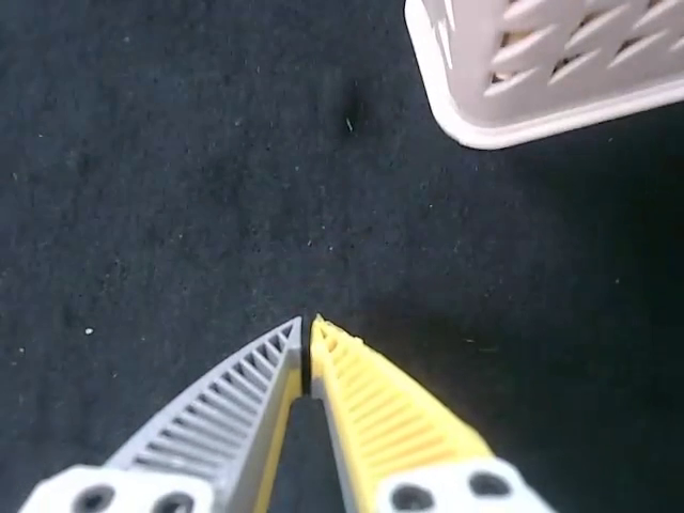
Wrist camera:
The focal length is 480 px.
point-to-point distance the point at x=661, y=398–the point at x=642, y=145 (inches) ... 2.9
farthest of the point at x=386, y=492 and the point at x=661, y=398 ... point at x=661, y=398
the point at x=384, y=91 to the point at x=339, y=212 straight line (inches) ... 1.8
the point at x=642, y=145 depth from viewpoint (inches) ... 5.8
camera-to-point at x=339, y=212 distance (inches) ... 6.3
